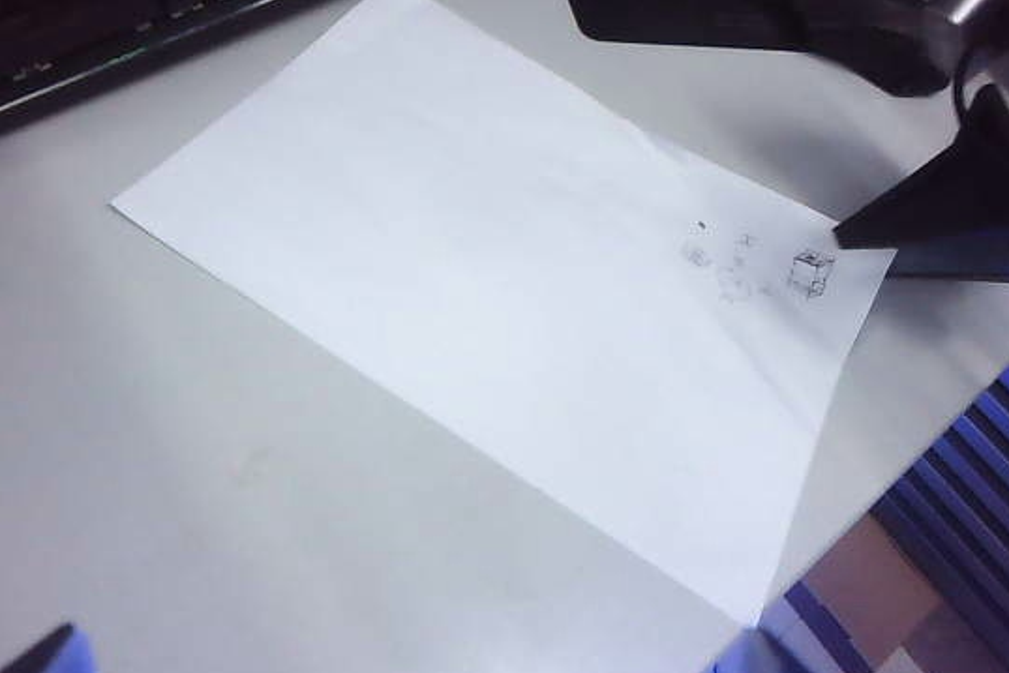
Input: Compute the real length of the paper located at [631, 323].
Output: At its longest, the paper located at [631, 323] measures roughly 29.2 cm.
Input: What's the depth to the paper located at [631, 323]?
Output: From the lens, the paper located at [631, 323] is about 37.7 cm away.
